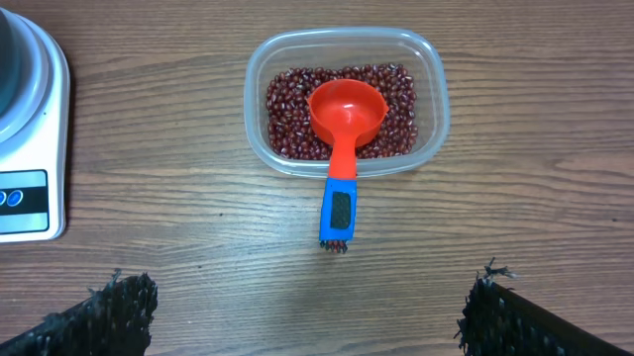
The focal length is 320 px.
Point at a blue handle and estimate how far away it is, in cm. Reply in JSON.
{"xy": [338, 207], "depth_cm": 21.5}
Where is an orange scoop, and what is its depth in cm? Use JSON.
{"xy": [347, 103], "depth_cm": 29.4}
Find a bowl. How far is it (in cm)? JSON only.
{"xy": [333, 48], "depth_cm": 27.1}
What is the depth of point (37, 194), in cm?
28.3
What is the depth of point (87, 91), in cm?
32.0
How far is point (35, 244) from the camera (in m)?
0.295
